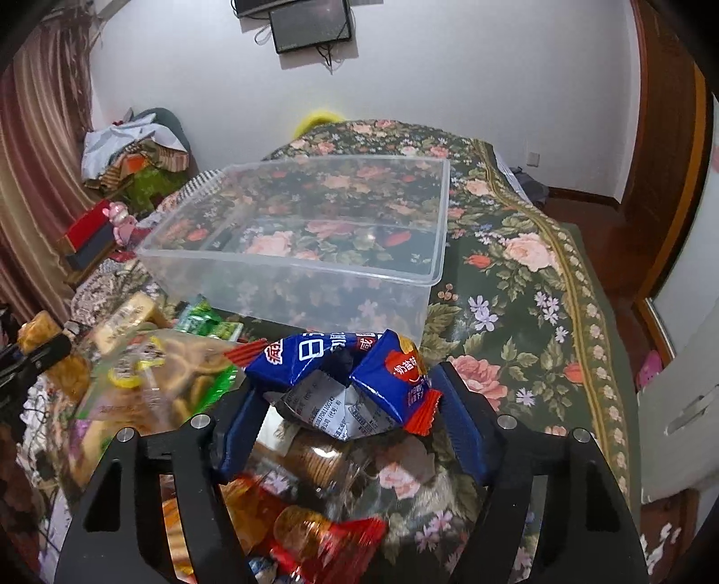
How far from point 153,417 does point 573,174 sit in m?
2.160

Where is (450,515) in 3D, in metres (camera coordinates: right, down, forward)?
(0.052, 0.113, 0.106)

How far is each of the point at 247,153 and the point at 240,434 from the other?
176.7 cm

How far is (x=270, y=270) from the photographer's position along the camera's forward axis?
0.159 meters

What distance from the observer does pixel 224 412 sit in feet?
0.245

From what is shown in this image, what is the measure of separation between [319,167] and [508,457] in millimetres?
275

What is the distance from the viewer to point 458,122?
4.029ft

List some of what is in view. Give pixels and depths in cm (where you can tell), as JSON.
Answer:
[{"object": "round cracker sleeve", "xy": [314, 453], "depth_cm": 11.9}, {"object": "clear plastic bin", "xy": [288, 274]}]

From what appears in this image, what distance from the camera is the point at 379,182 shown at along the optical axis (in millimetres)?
250

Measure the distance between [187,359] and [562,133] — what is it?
1985mm

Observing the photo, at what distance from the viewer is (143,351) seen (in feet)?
0.371

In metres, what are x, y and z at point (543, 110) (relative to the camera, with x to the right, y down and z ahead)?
(1.112, -1.088, 1.037)

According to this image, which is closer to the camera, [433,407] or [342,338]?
[433,407]

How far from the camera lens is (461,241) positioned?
0.811 feet

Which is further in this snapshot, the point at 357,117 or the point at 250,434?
the point at 357,117

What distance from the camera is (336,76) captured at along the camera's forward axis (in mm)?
1110

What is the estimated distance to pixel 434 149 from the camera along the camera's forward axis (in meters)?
0.539

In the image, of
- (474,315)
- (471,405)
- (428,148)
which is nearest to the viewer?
(471,405)
